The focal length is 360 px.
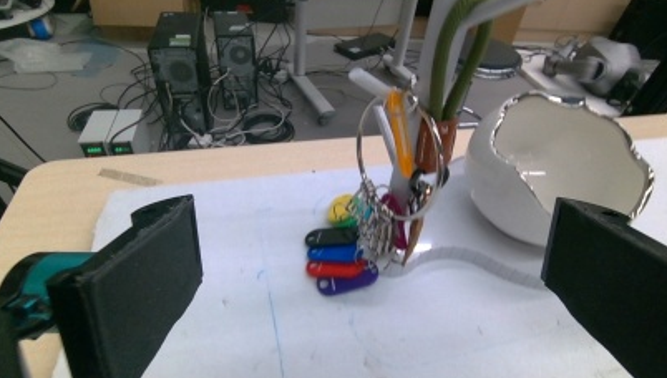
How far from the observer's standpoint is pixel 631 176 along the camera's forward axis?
0.285 meters

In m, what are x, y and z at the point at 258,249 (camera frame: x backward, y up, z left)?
(-0.299, -0.050, 0.062)

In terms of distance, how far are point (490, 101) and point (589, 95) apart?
0.610 metres

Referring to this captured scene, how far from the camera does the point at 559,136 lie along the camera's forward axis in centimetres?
32.2

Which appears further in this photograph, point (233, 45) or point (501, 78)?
point (233, 45)

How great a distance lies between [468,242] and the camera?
305 millimetres

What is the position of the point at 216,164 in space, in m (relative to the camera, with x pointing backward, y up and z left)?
(-0.400, 0.027, 0.130)

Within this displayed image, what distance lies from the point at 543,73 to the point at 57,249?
2.618 meters

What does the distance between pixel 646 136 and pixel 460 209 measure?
0.413 m

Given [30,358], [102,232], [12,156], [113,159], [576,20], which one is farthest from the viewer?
[576,20]

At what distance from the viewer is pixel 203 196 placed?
1.107 feet

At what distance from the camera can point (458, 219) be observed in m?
0.325

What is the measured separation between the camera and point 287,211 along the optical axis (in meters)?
0.332

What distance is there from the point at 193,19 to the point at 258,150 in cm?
133.2

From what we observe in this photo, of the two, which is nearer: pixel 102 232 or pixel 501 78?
pixel 102 232

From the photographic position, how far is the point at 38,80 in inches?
67.68

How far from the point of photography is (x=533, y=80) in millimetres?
2188

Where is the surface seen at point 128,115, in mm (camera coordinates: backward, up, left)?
(-1270, 260, 723)

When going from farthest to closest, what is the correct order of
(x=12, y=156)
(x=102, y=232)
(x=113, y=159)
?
1. (x=12, y=156)
2. (x=113, y=159)
3. (x=102, y=232)

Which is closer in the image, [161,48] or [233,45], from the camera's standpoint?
[161,48]

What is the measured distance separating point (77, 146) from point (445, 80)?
5.271 ft

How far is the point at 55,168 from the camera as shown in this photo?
1.236 ft

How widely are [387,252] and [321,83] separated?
5.756 feet
